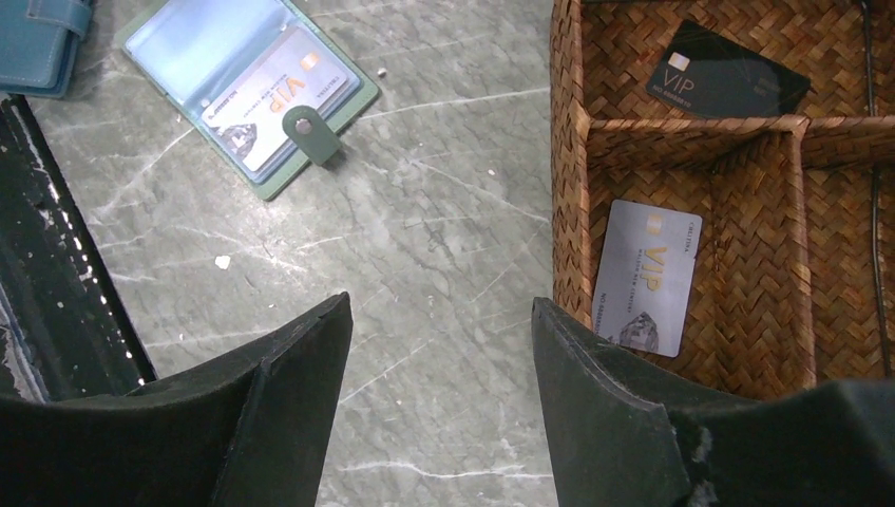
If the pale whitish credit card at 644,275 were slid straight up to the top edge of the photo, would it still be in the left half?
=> no
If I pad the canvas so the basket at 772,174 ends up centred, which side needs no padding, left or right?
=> left
